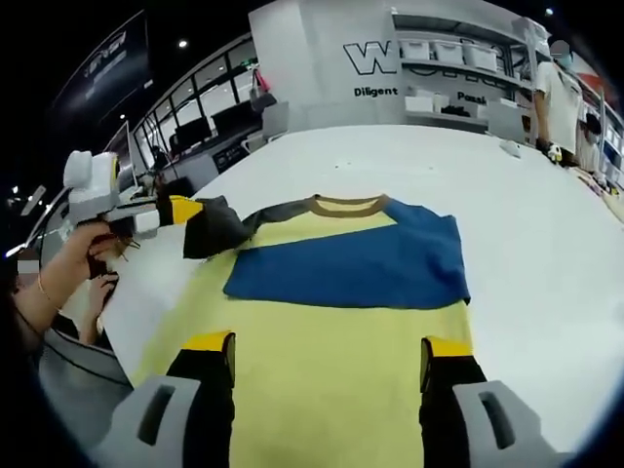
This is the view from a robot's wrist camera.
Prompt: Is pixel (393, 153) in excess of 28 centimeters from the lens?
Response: yes

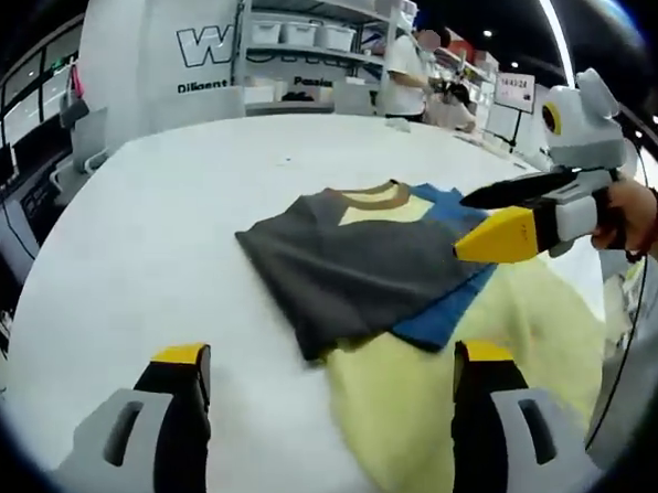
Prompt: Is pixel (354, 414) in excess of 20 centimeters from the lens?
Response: no

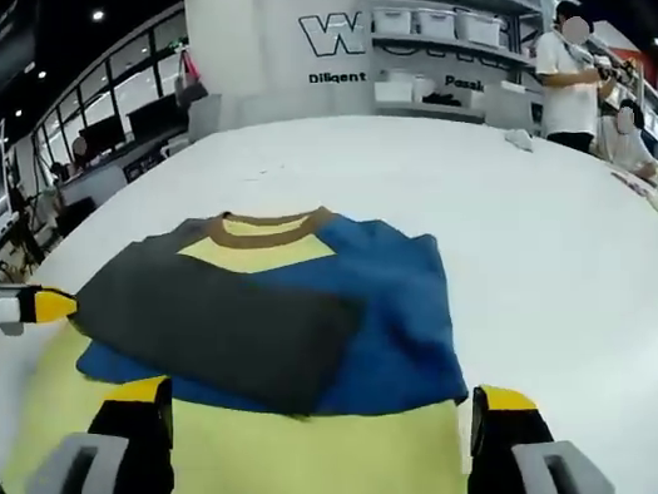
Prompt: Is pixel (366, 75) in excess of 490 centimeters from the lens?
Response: no

